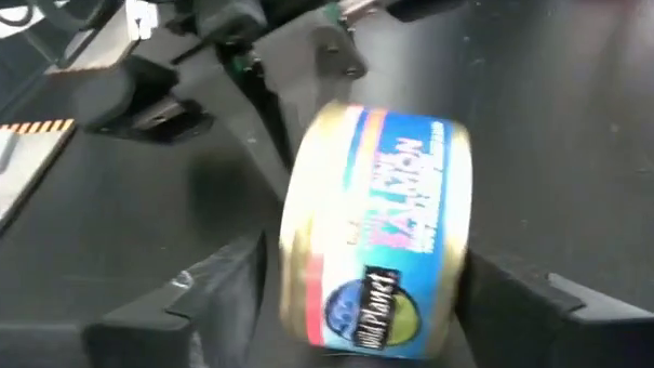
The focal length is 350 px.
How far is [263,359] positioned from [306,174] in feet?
0.31

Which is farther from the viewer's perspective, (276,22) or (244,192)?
(244,192)

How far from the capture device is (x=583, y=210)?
164mm

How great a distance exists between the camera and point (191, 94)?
144 mm

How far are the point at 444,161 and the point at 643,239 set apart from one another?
0.406 ft

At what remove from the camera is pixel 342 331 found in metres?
0.09

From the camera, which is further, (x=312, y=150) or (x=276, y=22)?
(x=276, y=22)

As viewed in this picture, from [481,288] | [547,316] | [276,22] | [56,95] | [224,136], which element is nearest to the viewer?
[547,316]

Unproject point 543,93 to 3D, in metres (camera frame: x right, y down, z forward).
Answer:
(0.135, -0.056, 0.215)

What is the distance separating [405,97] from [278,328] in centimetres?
16.3

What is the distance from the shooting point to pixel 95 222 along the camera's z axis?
0.688ft

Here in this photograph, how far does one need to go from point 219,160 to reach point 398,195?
0.16 metres

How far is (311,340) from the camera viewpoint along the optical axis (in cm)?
10.0

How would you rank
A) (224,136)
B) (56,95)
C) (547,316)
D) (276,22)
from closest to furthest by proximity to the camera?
(547,316), (276,22), (224,136), (56,95)

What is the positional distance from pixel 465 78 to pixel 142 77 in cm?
19.5

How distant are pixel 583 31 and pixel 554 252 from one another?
183 millimetres

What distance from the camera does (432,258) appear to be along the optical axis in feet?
0.28

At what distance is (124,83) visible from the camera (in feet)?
0.51

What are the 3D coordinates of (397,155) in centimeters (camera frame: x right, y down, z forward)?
(1.9, -0.8, 9.6)

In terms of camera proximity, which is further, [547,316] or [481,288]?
[481,288]

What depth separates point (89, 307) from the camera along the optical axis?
0.17 meters

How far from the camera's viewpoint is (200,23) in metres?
0.13

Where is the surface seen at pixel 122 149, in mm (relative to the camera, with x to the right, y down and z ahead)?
(-145, -24, 248)
